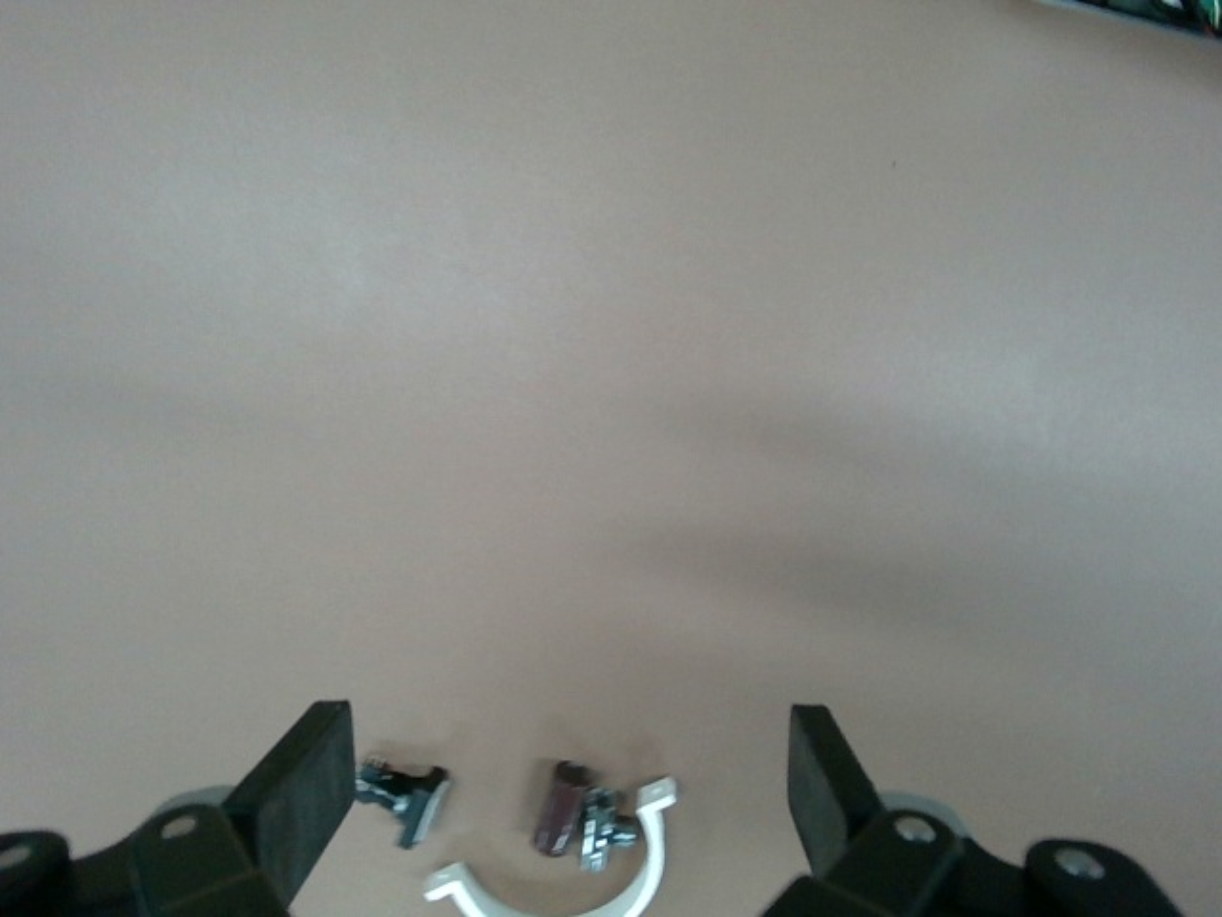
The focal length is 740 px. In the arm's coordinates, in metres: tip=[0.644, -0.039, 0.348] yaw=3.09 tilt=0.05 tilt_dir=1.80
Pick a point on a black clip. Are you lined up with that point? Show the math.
Black clip: at (405, 793)
Spot straight below the gripper: (596, 489)
Error right in the image ≈ -0.143 m
Error up in the image ≈ -0.220 m
Image right, in the arm's axes = (cos(yaw), sin(yaw)) = (cos(3.09), sin(3.09)) = (-0.999, 0.052)
Image up, in the arm's axes = (-sin(yaw), cos(yaw)) = (-0.052, -0.999)
Move = error right × image right + error up × image up = -0.143 × (-0.999, 0.052) + (-0.220) × (-0.052, -0.999) = (0.154, 0.212) m
Target = tip + move = (0.644, -0.039) + (0.154, 0.212) = (0.798, 0.173) m
Length of the move = √(0.154² + 0.212²) = 0.262 m
Lined up (within 0.02 m)? 0.262 ≥ 0.02, so no
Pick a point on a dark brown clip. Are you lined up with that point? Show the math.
Dark brown clip: at (556, 810)
Spot straight below the gripper: (596, 489)
Error right in the image ≈ -0.033 m
Error up in the image ≈ -0.233 m
Image right, in the arm's axes = (cos(yaw), sin(yaw)) = (cos(3.09), sin(3.09)) = (-0.999, 0.052)
Image up, in the arm's axes = (-sin(yaw), cos(yaw)) = (-0.052, -0.999)
Move = error right × image right + error up × image up = -0.033 × (-0.999, 0.052) + (-0.233) × (-0.052, -0.999) = (0.045, 0.231) m
Target = tip + move = (0.644, -0.039) + (0.045, 0.231) = (0.689, 0.192) m
Length of the move = √(0.045² + 0.231²) = 0.235 m
Lined up (within 0.02 m)? 0.235 ≥ 0.02, so no
